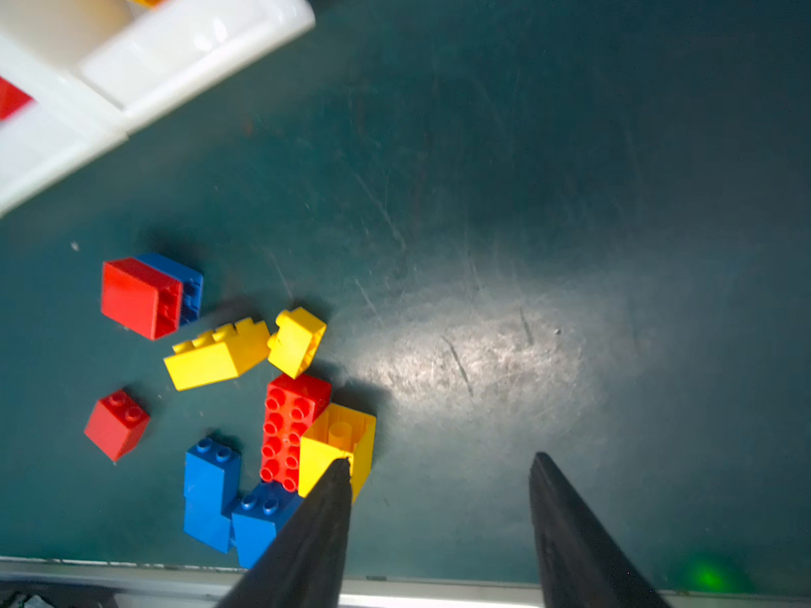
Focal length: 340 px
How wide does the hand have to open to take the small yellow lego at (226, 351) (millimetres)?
28 millimetres
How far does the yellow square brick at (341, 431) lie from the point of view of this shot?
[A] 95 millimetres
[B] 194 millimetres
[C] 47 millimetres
[B]
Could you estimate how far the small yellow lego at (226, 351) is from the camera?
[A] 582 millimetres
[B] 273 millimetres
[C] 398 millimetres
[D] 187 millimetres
[D]
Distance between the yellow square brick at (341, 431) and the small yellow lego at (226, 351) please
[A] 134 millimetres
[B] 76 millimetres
[B]
